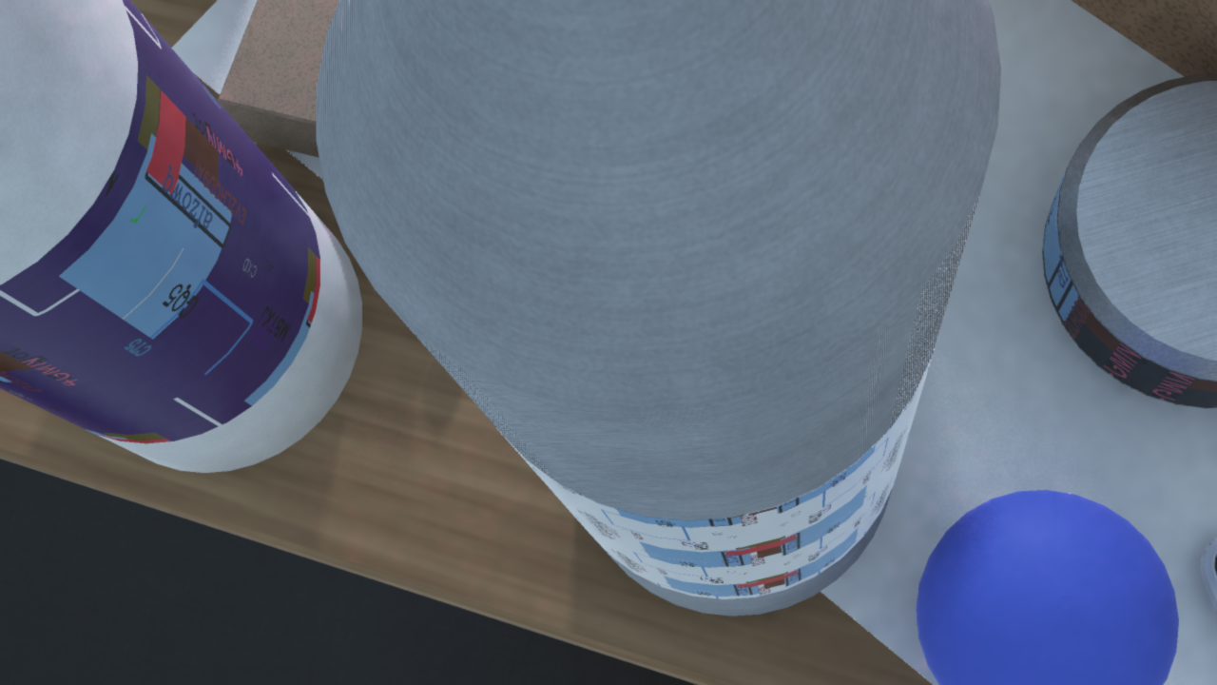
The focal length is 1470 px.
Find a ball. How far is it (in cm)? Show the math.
Pixel: (1046, 597)
Opposite edges: (918, 587), (1172, 587)
Apparent size = 1172 − 918 = 254 px
Real size ≈ 5.7 cm
Depth = focal length × real size / apparent size = 1470 × 5.7 / 254 = 33.0 cm
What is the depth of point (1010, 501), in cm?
35.2
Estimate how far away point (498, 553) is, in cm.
41.2
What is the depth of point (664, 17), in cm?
13.7
